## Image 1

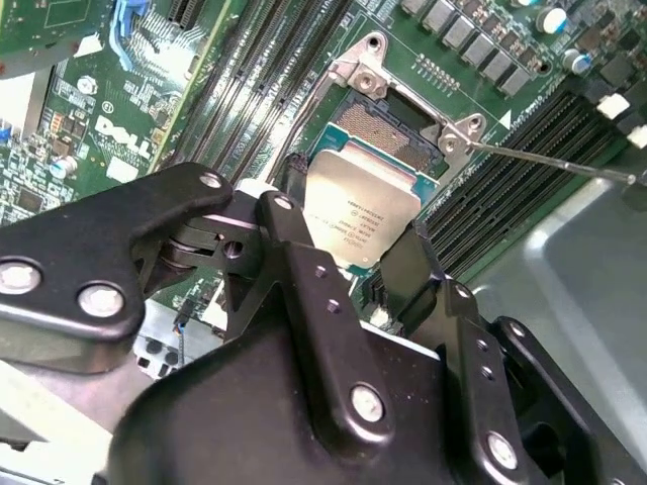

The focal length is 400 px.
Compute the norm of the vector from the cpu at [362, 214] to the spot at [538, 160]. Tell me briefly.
roughly 0.064 meters
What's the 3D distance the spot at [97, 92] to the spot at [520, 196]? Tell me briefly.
About 0.200 meters apart.
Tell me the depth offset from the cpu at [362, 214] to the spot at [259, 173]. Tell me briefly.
By about 0.042 meters.
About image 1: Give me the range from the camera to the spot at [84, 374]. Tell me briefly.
It's 0.060 meters away.
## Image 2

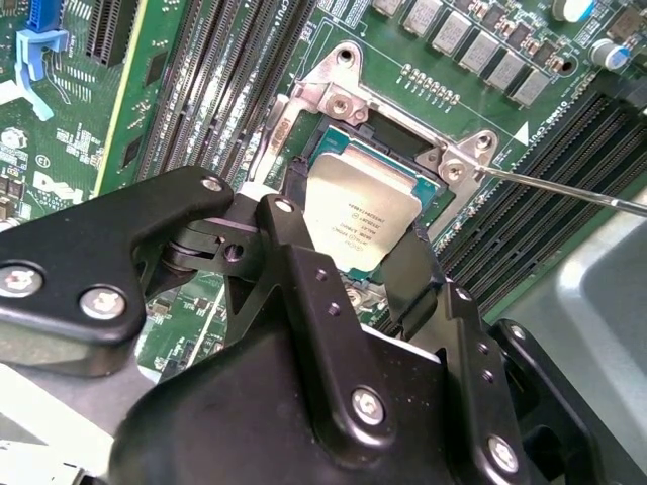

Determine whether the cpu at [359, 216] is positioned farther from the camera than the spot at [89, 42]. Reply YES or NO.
YES
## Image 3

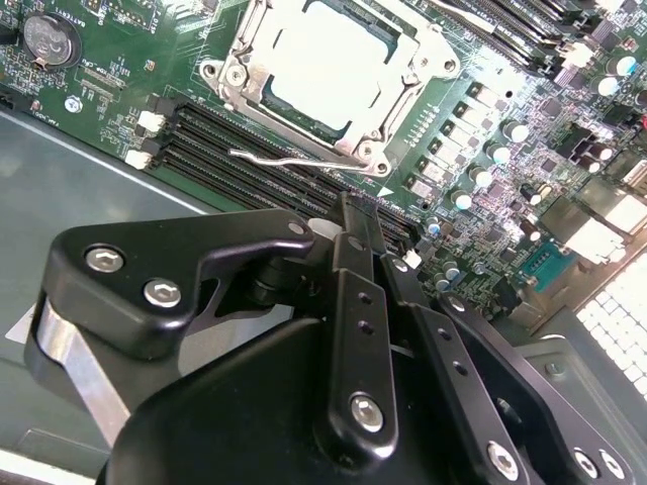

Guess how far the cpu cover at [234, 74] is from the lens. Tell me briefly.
Approximately 0.179 meters.
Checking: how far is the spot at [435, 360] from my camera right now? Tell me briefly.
0.086 meters from the camera.
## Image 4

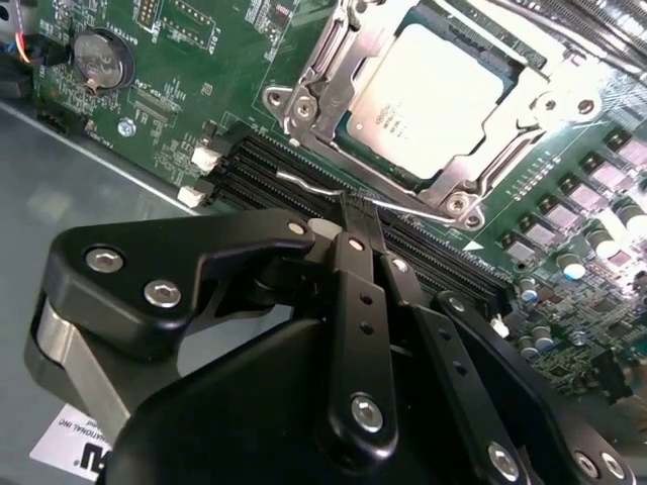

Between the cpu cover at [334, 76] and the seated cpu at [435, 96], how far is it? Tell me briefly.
0.035 meters or so.
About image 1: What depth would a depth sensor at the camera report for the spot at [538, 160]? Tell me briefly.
That's 0.138 meters.
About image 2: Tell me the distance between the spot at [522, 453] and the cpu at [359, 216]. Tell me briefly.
That's roughly 0.094 meters.
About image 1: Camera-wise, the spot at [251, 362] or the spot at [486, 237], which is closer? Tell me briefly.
The spot at [251, 362] is the nearer one.
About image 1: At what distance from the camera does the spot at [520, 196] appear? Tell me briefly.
0.190 meters from the camera.
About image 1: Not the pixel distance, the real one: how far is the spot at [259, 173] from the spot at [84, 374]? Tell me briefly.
~0.141 meters
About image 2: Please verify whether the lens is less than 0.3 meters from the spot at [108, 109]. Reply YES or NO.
YES
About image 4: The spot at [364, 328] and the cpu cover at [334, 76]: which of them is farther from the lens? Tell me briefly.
Farther: the cpu cover at [334, 76]
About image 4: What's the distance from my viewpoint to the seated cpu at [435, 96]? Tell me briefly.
It's about 0.135 meters away.
